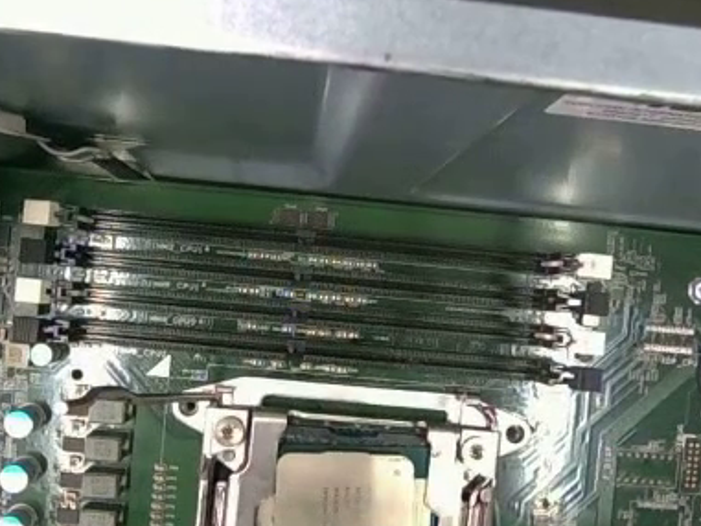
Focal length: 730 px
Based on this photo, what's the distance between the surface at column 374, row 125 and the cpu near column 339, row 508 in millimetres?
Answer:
116
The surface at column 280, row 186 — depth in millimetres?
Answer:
209
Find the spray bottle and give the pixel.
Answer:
Not in the image
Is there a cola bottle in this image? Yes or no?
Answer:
No
